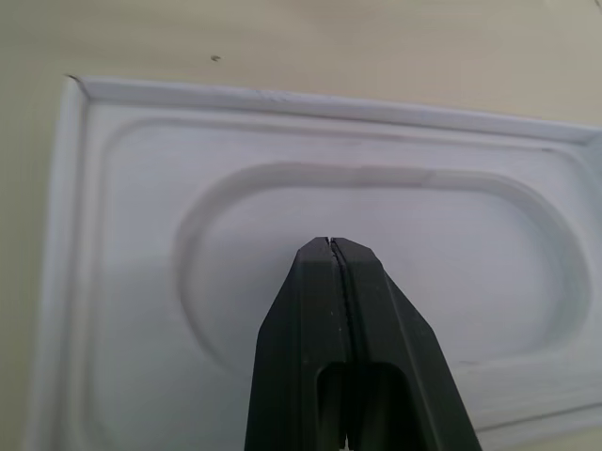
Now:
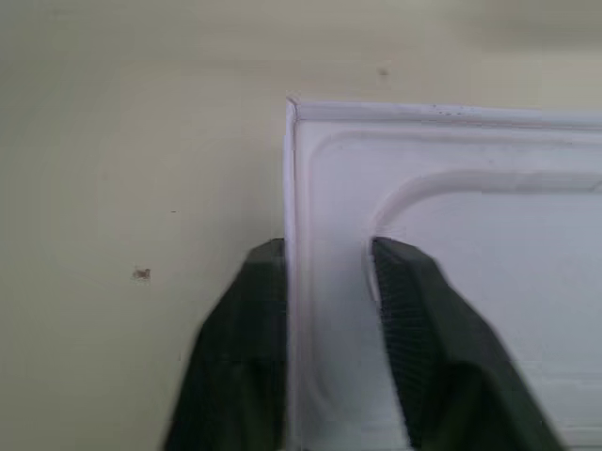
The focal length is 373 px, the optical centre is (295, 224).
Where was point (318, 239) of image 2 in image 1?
[94, 270]
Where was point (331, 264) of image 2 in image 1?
[109, 301]
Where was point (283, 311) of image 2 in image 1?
on the gripper
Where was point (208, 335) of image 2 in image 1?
on the gripper
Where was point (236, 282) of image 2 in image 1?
on the gripper
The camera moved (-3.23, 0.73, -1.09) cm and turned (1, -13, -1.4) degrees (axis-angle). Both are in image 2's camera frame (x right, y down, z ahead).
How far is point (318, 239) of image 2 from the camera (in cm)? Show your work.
Match in image 1: (94, 270)
Lens distortion: small
Without the rotation = (94, 270) rotated by (-1, 13, 1.4) degrees = (192, 269)
Disparity in x = 192 - 318 = -126 px
Pixels from centre = 192 - 295 = -103 px
Depth = (focal length · move right - pixels from centre · move ahead) / disparity = (373 · (-3.23) - (-103) · (-1.09)) / (-126) = (-1204.79 - 112.27) / (-126) = -1317.06 / (-126) = 10.5 cm
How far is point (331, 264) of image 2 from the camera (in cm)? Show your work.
Match in image 1: (109, 301)
Lens distortion: small
Without the rotation = (109, 301) rotated by (-1, 13, 1.4) degrees = (203, 298)
Disparity in x = 203 - 331 = -128 px
Pixels from centre = 203 - 295 = -92 px
Depth = (focal length · move right - pixels from centre · move ahead) / disparity = (373 · (-3.23) - (-92) · (-1.09)) / (-128) = (-1204.79 - 100.28) / (-128) = -1305.07 / (-128) = 10.2 cm
